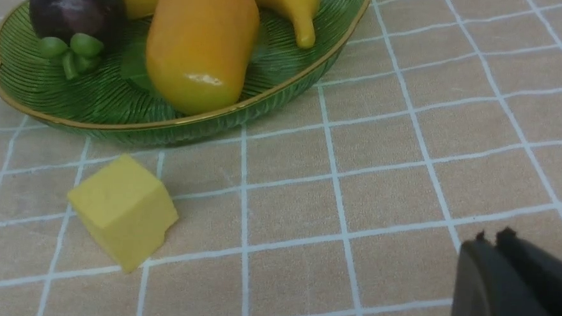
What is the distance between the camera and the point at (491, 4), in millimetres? That's 388 millimetres.
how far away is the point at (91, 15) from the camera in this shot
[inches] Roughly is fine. 15 inches or so.
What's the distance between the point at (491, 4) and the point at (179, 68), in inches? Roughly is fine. ~9 inches
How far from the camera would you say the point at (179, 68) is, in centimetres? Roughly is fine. Somewhere near 31 centimetres.
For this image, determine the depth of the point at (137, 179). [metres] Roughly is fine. The point at (137, 179) sits about 0.27 metres away.
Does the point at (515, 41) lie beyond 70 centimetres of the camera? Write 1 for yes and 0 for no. 0
